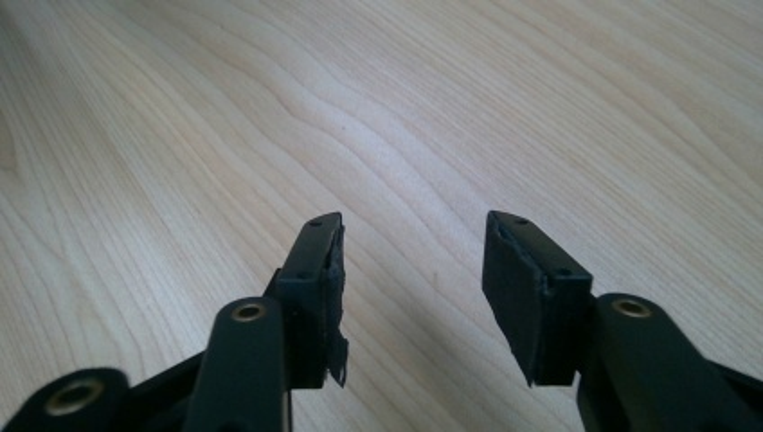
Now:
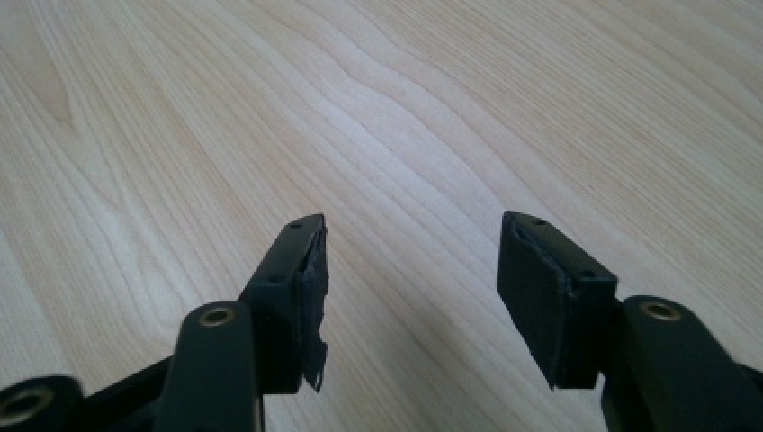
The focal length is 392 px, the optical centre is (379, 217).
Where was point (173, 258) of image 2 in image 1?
[112, 305]
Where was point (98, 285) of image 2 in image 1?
[36, 336]
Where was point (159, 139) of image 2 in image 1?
[102, 185]
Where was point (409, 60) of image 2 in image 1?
[349, 95]
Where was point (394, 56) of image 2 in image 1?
[335, 92]
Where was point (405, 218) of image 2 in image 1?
hidden
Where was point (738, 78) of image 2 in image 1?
[674, 101]
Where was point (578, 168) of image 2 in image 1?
[513, 199]
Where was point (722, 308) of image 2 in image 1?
hidden
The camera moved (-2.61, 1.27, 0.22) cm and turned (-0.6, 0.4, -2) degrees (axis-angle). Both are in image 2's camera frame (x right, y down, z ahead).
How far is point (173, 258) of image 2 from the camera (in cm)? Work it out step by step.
Same point in image 1: (112, 305)
Lens distortion: small
Corrected for the turn = (112, 305) rotated by (0.6, -0.4, 2) degrees = (106, 292)
Disparity in x = 106 - 173 = -67 px
Pixels from centre = 106 - 379 = -273 px
Depth = (focal length * move right - pixels from centre * move ahead) / disparity = (392 * (-2.61) - (-273) * 0.22) / (-67) = (-1023.12 - (-60.06)) / (-67) = -963.06 / (-67) = 14.4 cm
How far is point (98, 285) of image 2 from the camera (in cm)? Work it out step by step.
Same point in image 1: (36, 336)
Lens distortion: small
Corrected for the turn = (36, 336) rotated by (0.6, -0.4, 2) degrees = (28, 320)
Disparity in x = 28 - 98 = -70 px
Pixels from centre = 28 - 379 = -351 px
Depth = (focal length * move right - pixels from centre * move ahead) / disparity = (392 * (-2.61) - (-351) * 0.22) / (-70) = (-1023.12 - (-77.22)) / (-70) = -945.9 / (-70) = 13.5 cm
